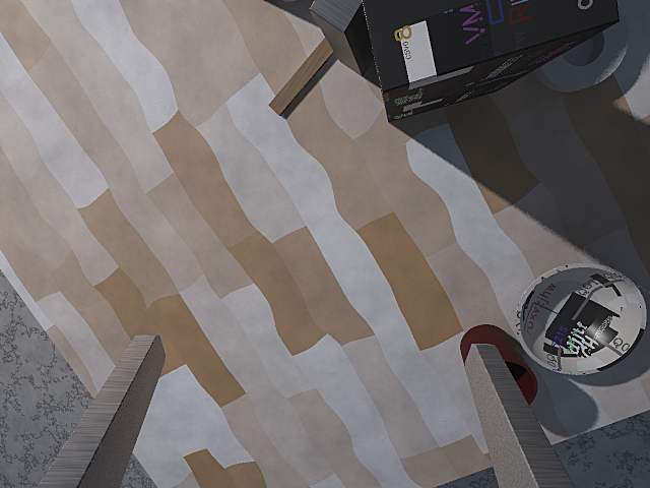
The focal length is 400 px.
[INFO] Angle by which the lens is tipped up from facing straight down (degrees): 16
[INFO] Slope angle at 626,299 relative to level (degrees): 57
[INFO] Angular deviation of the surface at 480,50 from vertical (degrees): 90
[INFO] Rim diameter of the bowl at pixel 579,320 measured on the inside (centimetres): 10.0
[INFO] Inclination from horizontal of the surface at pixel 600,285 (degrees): 45
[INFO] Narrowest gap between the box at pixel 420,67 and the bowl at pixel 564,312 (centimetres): 16.2
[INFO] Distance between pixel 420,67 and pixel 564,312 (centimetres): 31.7
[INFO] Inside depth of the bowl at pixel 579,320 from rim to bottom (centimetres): 2.9
